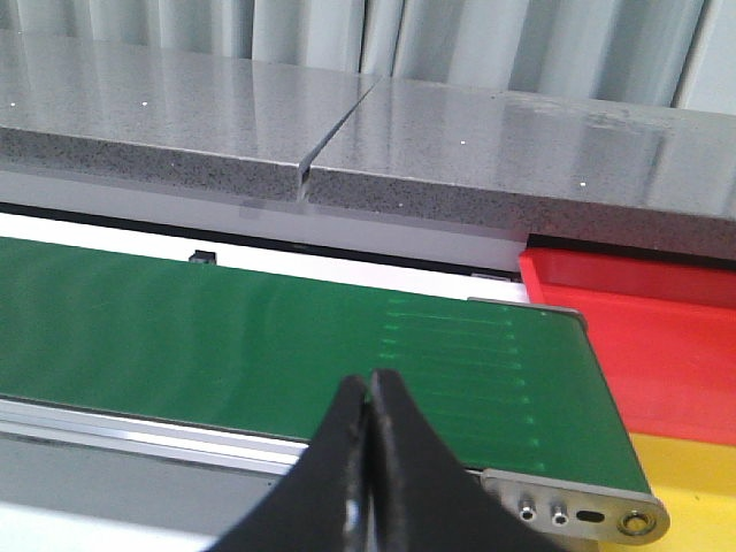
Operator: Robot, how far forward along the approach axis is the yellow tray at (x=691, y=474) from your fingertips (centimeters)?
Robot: 17.4
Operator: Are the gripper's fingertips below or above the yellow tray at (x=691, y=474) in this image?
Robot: above
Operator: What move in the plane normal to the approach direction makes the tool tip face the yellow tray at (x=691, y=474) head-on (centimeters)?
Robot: 18.8 to the right, 16.4 down
